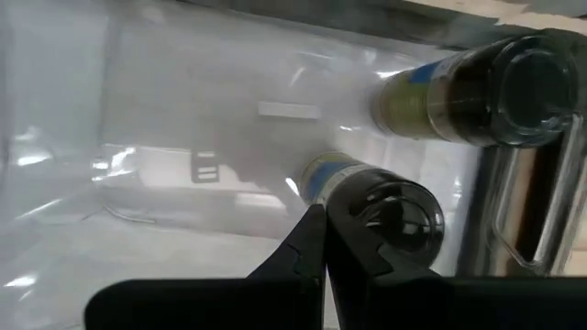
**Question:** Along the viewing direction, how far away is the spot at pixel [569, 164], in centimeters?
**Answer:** Around 23.4 cm.

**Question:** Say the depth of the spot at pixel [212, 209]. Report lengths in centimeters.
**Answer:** Around 21.3 cm.

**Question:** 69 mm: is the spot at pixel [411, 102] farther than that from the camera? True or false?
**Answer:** True.

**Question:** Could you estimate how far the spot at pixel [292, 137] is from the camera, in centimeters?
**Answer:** Around 21.3 cm.

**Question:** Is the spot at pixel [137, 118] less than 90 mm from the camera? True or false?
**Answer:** False.

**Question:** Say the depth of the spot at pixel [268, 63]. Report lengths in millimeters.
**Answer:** Around 203 mm.

